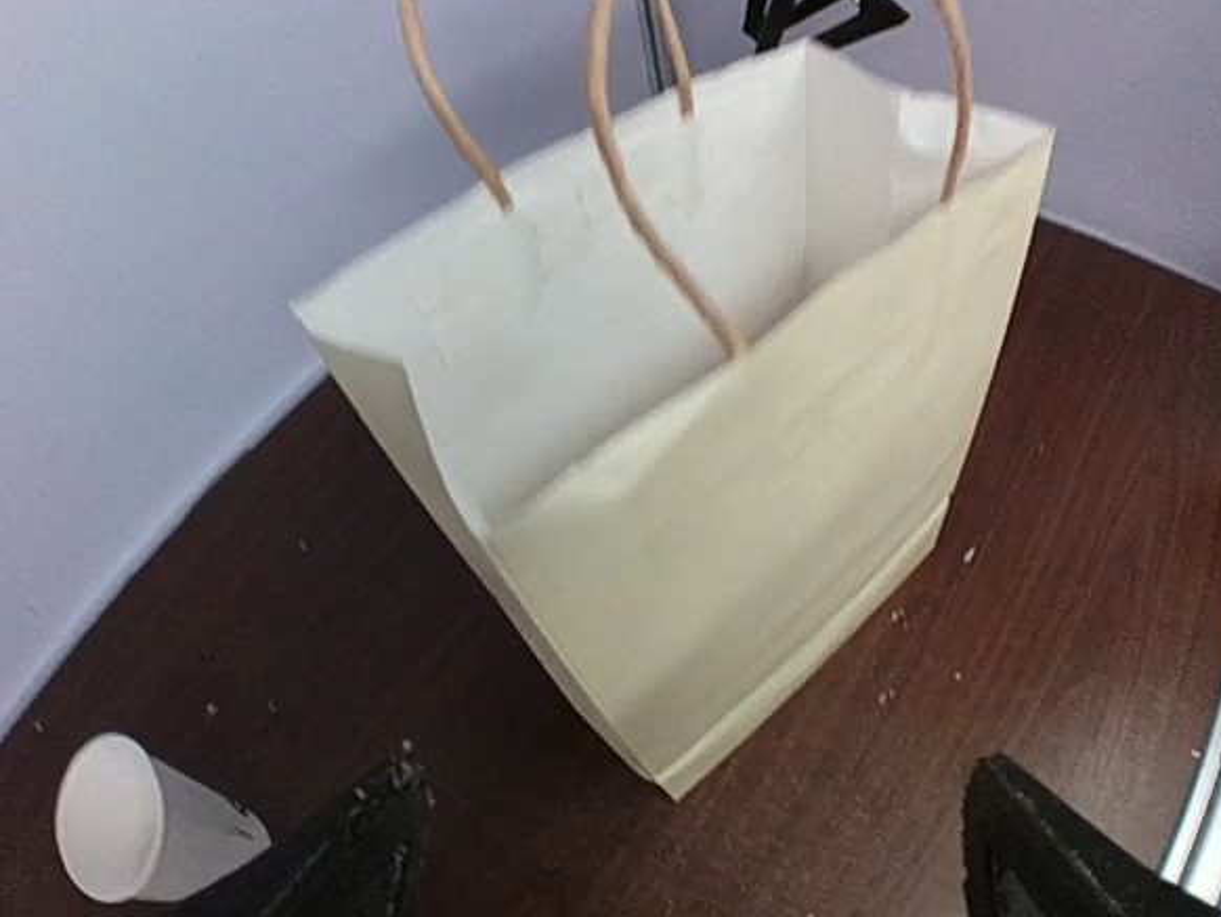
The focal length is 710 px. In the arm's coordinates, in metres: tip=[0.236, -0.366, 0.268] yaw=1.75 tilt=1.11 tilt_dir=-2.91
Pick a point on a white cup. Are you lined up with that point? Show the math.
White cup: pixel (194, 844)
Where the gripper would land, going straight down: (748, 882)
Offset right in the picture ≈ -0.272 m
Offset up in the picture ≈ -0.022 m, ignoring height (the point only appears above the landing spot because of the viewpoint)
Picture right, in the arm's axes = (cos(yaw), sin(yaw)) = (cos(1.75), sin(1.75)) = (-0.178, 0.984)
Picture up, in the arm's axes = (-sin(yaw), cos(yaw)) = (-0.984, -0.178)
Move = offset right · picture right + offset up · picture up = -0.272 · (-0.178, 0.984) + (-0.022) · (-0.984, -0.178) = (0.070, -0.264) m
Goal = tip + move = (0.236, -0.366) + (0.070, -0.264) = (0.306, -0.630) m
Length of the move = √(0.070² + (-0.264)²) = 0.273 m
Lined up (within 0.02 m)? 0.273 ≥ 0.02, so no
